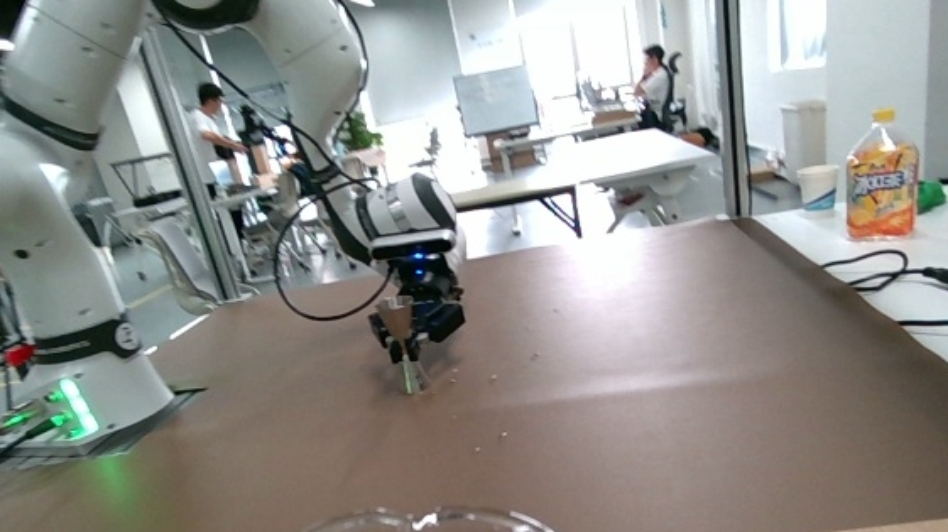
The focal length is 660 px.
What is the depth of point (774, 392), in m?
0.651
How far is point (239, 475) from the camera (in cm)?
70.3
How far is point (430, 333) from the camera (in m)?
0.832
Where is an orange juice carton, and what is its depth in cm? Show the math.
Pixel: (881, 152)
Edges: (882, 127), (882, 235)
Size in pixels = 235 - 127 = 108 px
Physical size ≈ 16.9 cm
Depth = focal length × physical size / size in pixels = 660 × 16.9 / 108 = 103.3 cm
